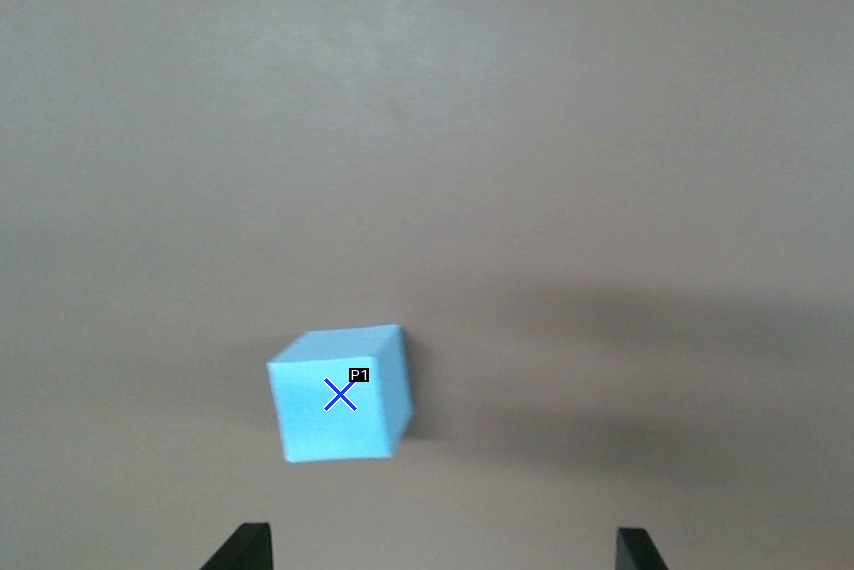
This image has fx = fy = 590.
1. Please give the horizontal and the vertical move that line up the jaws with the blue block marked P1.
You'd go 0.065 m left and 0.007 m up.
